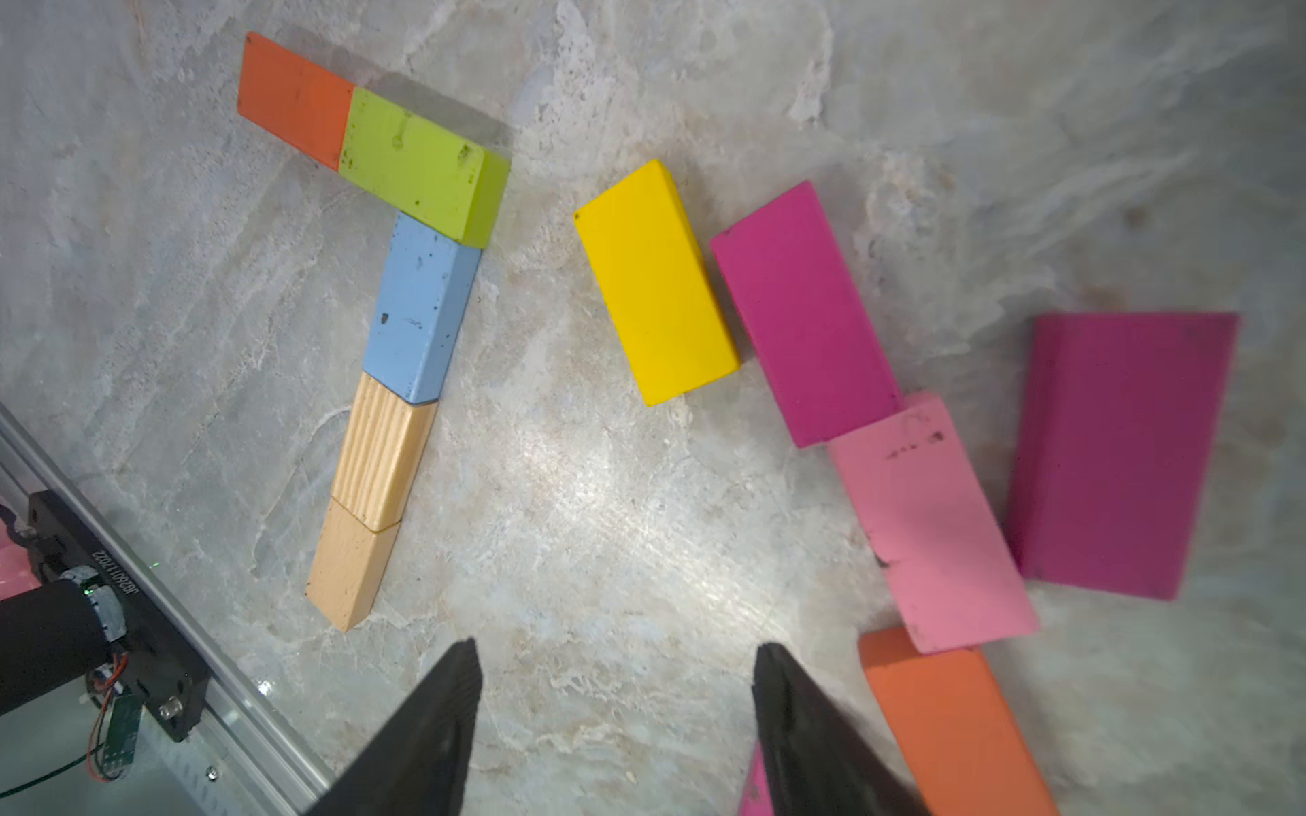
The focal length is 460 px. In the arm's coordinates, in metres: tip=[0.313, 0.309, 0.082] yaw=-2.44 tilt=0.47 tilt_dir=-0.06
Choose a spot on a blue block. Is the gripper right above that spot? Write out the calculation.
Blue block: pixel (420, 308)
Spot straight below the gripper: (696, 536)
Gap right in the picture ~ -0.103 m
Gap up in the picture ~ 0.074 m
Picture right, in the arm's axes = (cos(yaw), sin(yaw)) = (cos(-2.44), sin(-2.44)) = (-0.764, -0.645)
Picture up, in the arm's axes = (-sin(yaw), cos(yaw)) = (0.645, -0.764)
Move = gap right * picture right + gap up * picture up = -0.103 * (-0.764, -0.645) + 0.074 * (0.645, -0.764) = (0.126, 0.010) m
New position = tip + move = (0.313, 0.309) + (0.126, 0.010) = (0.439, 0.319) m
Distance to move = sqrt(0.126**2 + 0.010**2) = 0.126 m
Lined up (within 0.02 m)? 0.126 >= 0.02, so no
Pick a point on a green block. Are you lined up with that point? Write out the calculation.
Green block: pixel (424, 166)
Spot straight below the gripper: (696, 536)
Gap right in the picture ~ -0.095 m
Gap up in the picture ~ 0.118 m
Picture right, in the arm's axes = (cos(yaw), sin(yaw)) = (cos(-2.44), sin(-2.44)) = (-0.764, -0.645)
Picture up, in the arm's axes = (-sin(yaw), cos(yaw)) = (0.645, -0.764)
Move = gap right * picture right + gap up * picture up = -0.095 * (-0.764, -0.645) + 0.118 * (0.645, -0.764) = (0.149, -0.029) m
New position = tip + move = (0.313, 0.309) + (0.149, -0.029) = (0.462, 0.280) m
Distance to move = sqrt(0.149**2 + (-0.029)**2) = 0.152 m
Lined up (within 0.02 m)? 0.152 >= 0.02, so no
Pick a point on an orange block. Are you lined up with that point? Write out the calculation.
Orange block: pixel (292, 98)
Spot straight below the gripper: (696, 536)
Gap right in the picture ~ -0.156 m
Gap up in the picture ~ 0.148 m
Picture right, in the arm's axes = (cos(yaw), sin(yaw)) = (cos(-2.44), sin(-2.44)) = (-0.764, -0.645)
Picture up, in the arm's axes = (-sin(yaw), cos(yaw)) = (0.645, -0.764)
Move = gap right * picture right + gap up * picture up = -0.156 * (-0.764, -0.645) + 0.148 * (0.645, -0.764) = (0.215, -0.012) m
New position = tip + move = (0.313, 0.309) + (0.215, -0.012) = (0.528, 0.297) m
Distance to move = sqrt(0.215**2 + (-0.012)**2) = 0.215 m
Lined up (within 0.02 m)? 0.215 >= 0.02, so no
